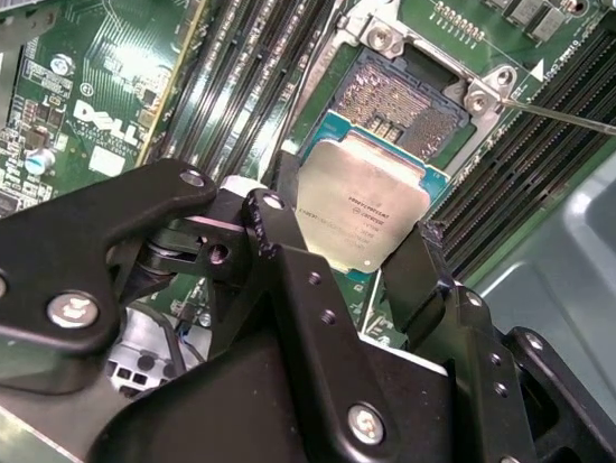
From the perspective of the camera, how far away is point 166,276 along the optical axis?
10.3cm

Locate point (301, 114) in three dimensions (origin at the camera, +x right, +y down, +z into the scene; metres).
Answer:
(-0.002, -0.047, 0.178)

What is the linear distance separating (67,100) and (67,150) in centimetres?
2.3

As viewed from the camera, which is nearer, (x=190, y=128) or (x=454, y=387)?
(x=454, y=387)

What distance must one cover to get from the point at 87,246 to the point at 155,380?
0.235 m

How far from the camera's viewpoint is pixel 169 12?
0.525 ft

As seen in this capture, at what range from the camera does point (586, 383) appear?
0.155 metres

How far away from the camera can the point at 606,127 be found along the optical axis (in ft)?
0.412

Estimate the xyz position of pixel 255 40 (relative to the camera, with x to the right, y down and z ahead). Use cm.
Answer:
(-1.9, -7.0, 16.3)

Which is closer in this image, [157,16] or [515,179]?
[157,16]

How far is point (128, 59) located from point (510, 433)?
17.2cm

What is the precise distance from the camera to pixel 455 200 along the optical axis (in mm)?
196

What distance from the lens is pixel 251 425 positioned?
2.38 inches

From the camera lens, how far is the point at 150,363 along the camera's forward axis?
0.284 metres

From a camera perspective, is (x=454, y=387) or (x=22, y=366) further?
(x=454, y=387)

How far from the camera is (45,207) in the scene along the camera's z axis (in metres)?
0.074

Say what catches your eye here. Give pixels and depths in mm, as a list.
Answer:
- thin locking lever (590, 123): 130 mm
- cpu (363, 197): 142 mm

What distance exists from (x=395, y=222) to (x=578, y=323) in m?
0.088
